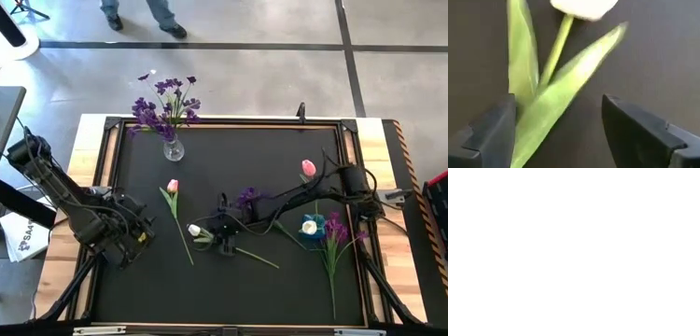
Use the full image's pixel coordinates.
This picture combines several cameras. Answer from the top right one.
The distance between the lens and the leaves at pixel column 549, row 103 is 12 centimetres.
